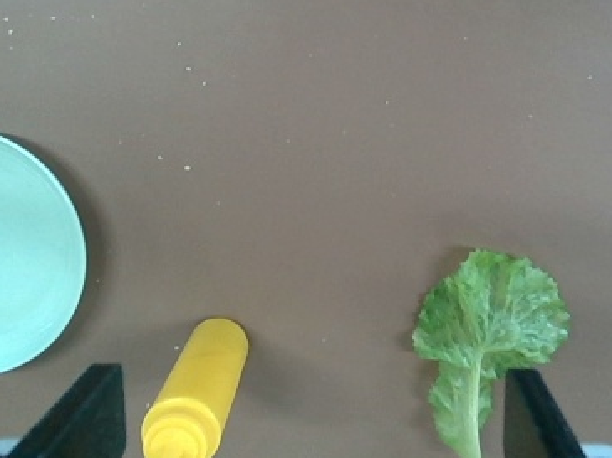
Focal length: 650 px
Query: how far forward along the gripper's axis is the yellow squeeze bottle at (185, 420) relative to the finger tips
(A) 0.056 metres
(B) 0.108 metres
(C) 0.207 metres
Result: C
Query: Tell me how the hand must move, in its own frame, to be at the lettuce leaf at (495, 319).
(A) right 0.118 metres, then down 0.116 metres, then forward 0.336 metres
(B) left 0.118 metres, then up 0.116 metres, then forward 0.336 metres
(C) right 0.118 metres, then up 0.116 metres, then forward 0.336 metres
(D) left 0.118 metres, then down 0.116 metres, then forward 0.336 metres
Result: A
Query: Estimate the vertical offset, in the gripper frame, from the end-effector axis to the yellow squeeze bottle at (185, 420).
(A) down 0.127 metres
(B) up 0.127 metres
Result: A
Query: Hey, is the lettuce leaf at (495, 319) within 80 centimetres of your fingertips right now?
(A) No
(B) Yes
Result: B
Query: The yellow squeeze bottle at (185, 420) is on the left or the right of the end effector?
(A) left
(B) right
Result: A
